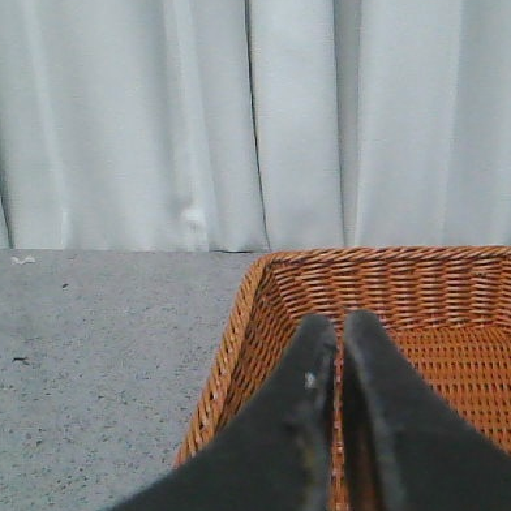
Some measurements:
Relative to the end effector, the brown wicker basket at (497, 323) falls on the right.
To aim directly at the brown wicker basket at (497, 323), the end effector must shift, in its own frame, down.
